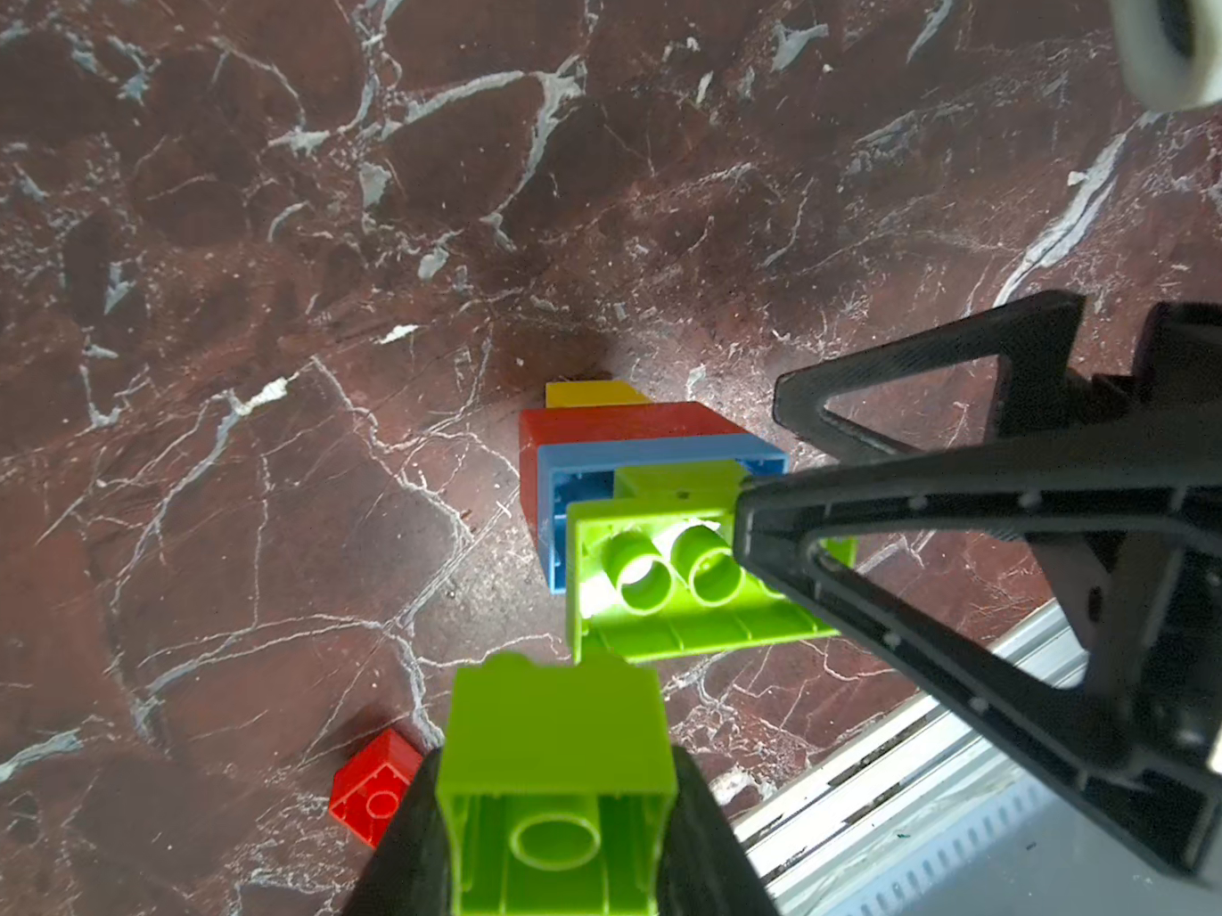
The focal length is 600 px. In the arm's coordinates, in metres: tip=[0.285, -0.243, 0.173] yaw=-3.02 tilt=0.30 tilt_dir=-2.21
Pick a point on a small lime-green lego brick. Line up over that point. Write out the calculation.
Small lime-green lego brick: pixel (553, 769)
Going straight down, the gripper lands at: (557, 771)
Error right in the picture ≈ -0.004 m
Error up in the picture ≈ 0.013 m
Picture right, in the arm's axes = (cos(yaw), sin(yaw)) = (cos(-3.02), sin(-3.02)) = (-0.993, -0.121)
Picture up, in the arm's axes = (-sin(yaw), cos(yaw)) = (0.121, -0.993)
Move = error right × picture right + error up × picture up = -0.004 × (-0.993, -0.121) + 0.013 × (0.121, -0.993) = (0.006, -0.012) m
Target = tip + move = (0.285, -0.243) + (0.006, -0.012) = (0.291, -0.255) m
Distance to move = √(0.006² + (-0.012)²) = 0.013 m
Lined up before the move (within 0.02 m)? 0.013 < 0.02, so yes
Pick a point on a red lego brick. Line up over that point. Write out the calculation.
Red lego brick: pixel (370, 787)
Going straight down, the gripper lands at: (557, 771)
Error right in the picture ≈ -0.050 m
Error up in the picture ≈ -0.126 m
Picture right, in the arm's axes = (cos(yaw), sin(yaw)) = (cos(-3.02), sin(-3.02)) = (-0.993, -0.121)
Picture up, in the arm's axes = (-sin(yaw), cos(yaw)) = (0.121, -0.993)
Move = error right × picture right + error up × picture up = -0.050 × (-0.993, -0.121) + (-0.126) × (0.121, -0.993) = (0.034, 0.131) m
Target = tip + move = (0.285, -0.243) + (0.034, 0.131) = (0.319, -0.112) m
Distance to move = √(0.034² + 0.131²) = 0.135 m
Lined up before the move (within 0.02 m)? 0.135 ≥ 0.02, so no
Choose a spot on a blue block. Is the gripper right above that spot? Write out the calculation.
Blue block: pixel (578, 468)
Going straight down, the gripper lands at: (557, 771)
Error right in the picture ≈ 0.019 m
Error up in the picture ≈ 0.028 m
Picture right, in the arm's axes = (cos(yaw), sin(yaw)) = (cos(-3.02), sin(-3.02)) = (-0.993, -0.121)
Picture up, in the arm's axes = (-sin(yaw), cos(yaw)) = (0.121, -0.993)
Move = error right × picture right + error up × picture up = 0.019 × (-0.993, -0.121) + 0.028 × (0.121, -0.993) = (-0.015, -0.030) m
Target = tip + move = (0.285, -0.243) + (-0.015, -0.030) = (0.270, -0.273) m
Distance to move = √((-0.015)² + (-0.030)²) = 0.034 m
Lined up (within 0.02 m)? 0.034 ≥ 0.02, so no
